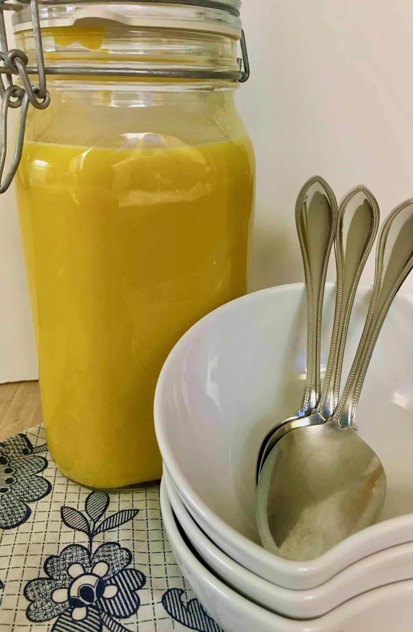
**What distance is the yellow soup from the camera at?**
31.9 cm

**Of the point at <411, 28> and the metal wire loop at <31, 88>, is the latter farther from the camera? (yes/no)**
No

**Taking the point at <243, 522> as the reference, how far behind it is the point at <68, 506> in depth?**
4.7 cm

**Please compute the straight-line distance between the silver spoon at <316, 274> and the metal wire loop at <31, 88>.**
15.4 cm

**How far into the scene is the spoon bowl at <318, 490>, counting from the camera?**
30.9 cm

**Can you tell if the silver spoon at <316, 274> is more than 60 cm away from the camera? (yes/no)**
No

